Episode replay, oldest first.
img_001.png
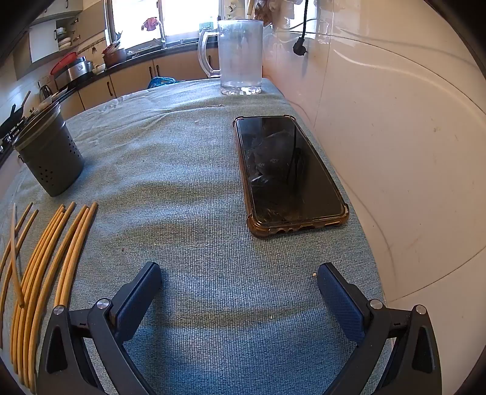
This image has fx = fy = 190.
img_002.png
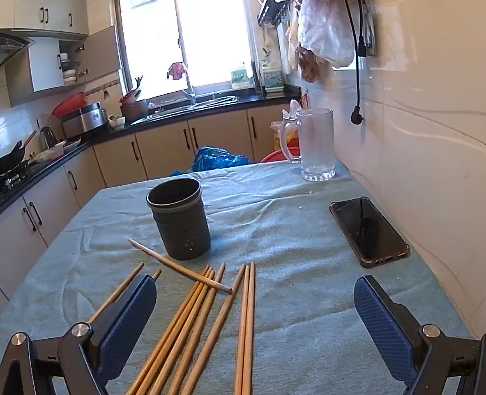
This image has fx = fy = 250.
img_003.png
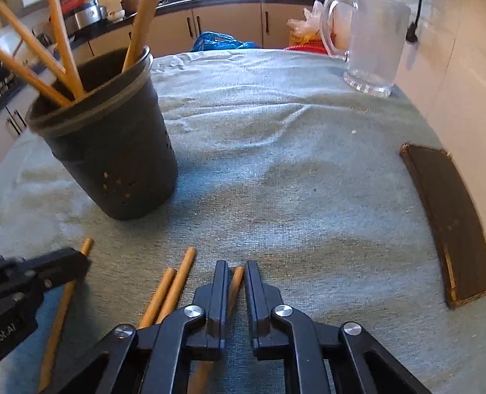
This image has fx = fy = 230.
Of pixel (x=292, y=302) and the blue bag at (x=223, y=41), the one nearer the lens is pixel (x=292, y=302).
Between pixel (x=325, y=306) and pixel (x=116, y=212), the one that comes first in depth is pixel (x=325, y=306).
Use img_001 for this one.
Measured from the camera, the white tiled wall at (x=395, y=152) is 188 millimetres away.
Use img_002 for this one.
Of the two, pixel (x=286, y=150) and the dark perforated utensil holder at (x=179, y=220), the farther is pixel (x=286, y=150).
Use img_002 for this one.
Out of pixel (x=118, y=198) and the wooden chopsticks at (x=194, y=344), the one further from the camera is pixel (x=118, y=198).
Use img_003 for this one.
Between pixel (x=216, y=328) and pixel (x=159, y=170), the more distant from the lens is pixel (x=159, y=170).
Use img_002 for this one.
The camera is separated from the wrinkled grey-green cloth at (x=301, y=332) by 232 millimetres.
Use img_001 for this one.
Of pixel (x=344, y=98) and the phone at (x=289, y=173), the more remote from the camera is pixel (x=344, y=98).
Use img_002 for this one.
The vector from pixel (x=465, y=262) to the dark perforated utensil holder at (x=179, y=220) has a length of 486 millimetres.
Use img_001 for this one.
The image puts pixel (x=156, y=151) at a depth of 193 millimetres.
